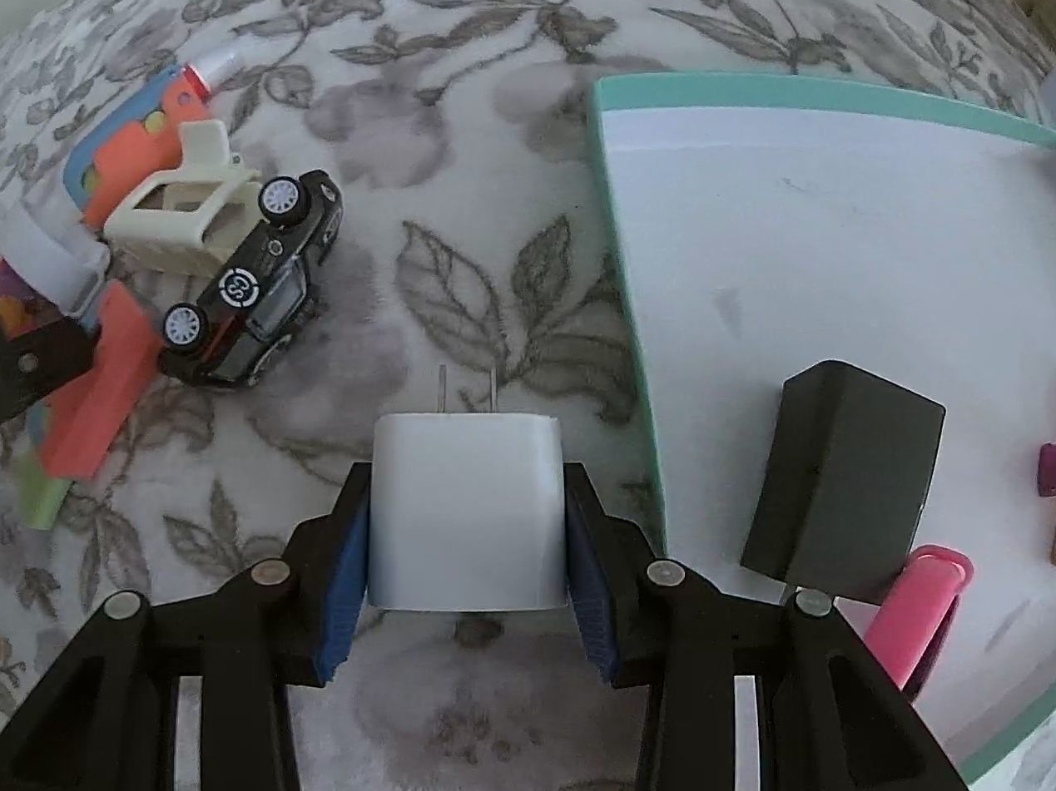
Question: Toward the white plug adapter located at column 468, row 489: must the black box located at column 856, row 440 shift left or right in the frame?
Answer: left

Question: Is the gripper opening of 18 mm too narrow to fit around the white plug adapter? Yes or no?
Answer: yes

